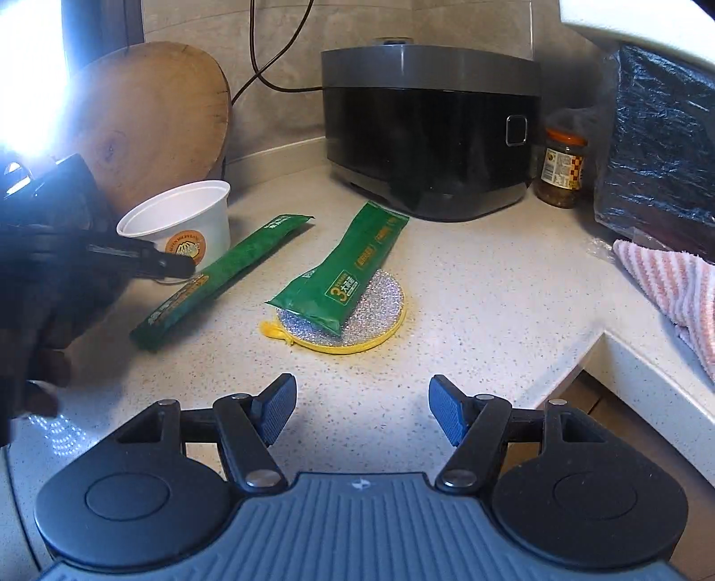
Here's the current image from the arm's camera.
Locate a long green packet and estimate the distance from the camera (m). (x=223, y=279), 0.31 metres
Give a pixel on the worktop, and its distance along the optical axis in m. (x=469, y=286), 0.30 metres
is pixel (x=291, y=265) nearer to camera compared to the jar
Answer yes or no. yes
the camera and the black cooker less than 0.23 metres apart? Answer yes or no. no
